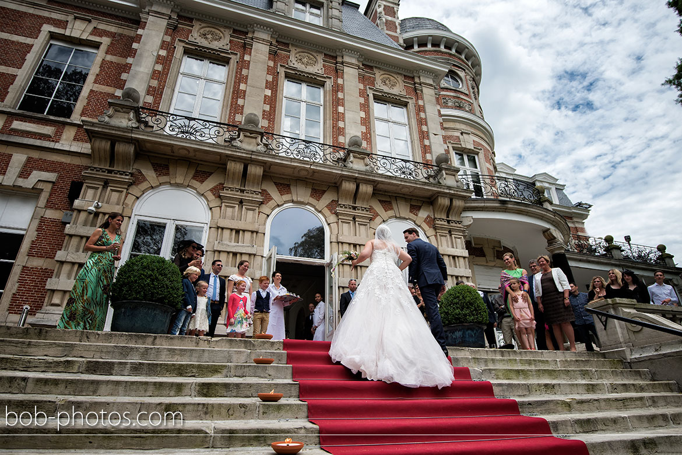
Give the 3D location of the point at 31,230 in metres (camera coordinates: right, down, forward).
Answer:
(-6.84, 0.07, 7.71)

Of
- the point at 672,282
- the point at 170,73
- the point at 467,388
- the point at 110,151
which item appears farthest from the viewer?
the point at 672,282

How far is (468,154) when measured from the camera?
49.5 feet

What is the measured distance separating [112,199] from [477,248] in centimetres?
1164

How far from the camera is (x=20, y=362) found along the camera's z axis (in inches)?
127

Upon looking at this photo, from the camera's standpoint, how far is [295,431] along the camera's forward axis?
104 inches

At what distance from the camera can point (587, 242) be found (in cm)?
1770

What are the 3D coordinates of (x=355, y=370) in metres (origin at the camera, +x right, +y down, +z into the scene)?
(0.16, 1.56, 3.83)

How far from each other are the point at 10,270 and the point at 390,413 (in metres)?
8.89

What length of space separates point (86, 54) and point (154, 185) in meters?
5.26

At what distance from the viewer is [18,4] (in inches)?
399

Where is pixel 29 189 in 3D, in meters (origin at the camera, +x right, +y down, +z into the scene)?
(-7.14, -0.88, 8.01)

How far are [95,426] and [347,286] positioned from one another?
673 cm

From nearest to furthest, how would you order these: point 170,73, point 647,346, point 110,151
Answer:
point 647,346 < point 110,151 < point 170,73

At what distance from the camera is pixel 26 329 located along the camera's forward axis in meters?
3.75

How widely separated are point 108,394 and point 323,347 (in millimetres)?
2719

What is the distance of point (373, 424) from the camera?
2826mm

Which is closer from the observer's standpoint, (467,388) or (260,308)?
(467,388)

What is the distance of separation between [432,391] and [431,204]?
7.76 metres

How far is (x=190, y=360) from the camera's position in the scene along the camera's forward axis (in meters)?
3.83

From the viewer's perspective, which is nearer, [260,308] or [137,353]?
[137,353]

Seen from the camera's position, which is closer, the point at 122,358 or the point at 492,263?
the point at 122,358

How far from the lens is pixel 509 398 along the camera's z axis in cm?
387
